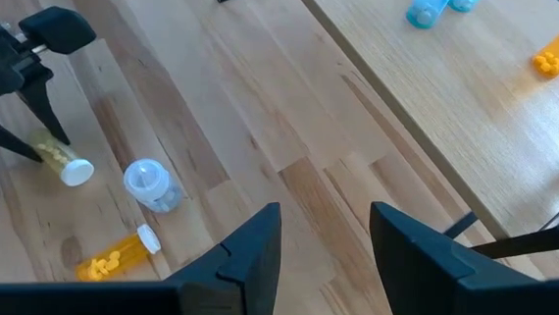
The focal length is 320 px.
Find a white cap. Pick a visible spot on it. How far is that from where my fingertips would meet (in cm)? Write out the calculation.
Where the fingertips would meet: pixel (331, 213), depth ≈ 10.9 cm
White cap: pixel (76, 171), depth ≈ 29.6 cm
Forward = object depth - fingertip depth = 29.6 - 10.9 = 18.7 cm
Right of the fingertips ≈ -22.2 cm
Down from the fingertips ≈ -0.8 cm
Total distance = √(forward² + right² + down²) = √(18.7² + (-22.2)² + (-0.8)²) = 29.0 cm
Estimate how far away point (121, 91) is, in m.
0.347
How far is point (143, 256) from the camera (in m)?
0.284
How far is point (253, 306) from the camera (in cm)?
6.6
